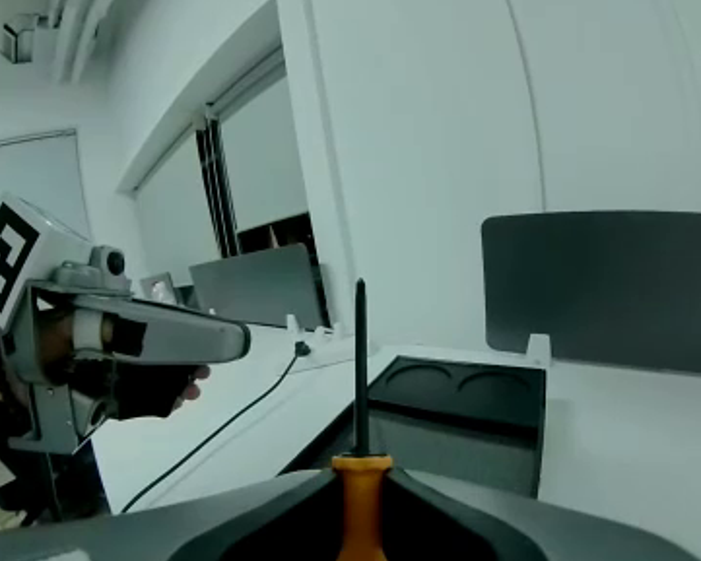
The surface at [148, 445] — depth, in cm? 39 centimetres
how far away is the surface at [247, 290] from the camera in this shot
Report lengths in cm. 99 centimetres
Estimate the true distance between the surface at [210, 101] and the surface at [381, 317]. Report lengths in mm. 1327 millimetres
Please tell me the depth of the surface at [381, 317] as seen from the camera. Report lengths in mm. 761 millimetres
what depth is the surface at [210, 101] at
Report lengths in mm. 1271 millimetres
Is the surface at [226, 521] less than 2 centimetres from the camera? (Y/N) N
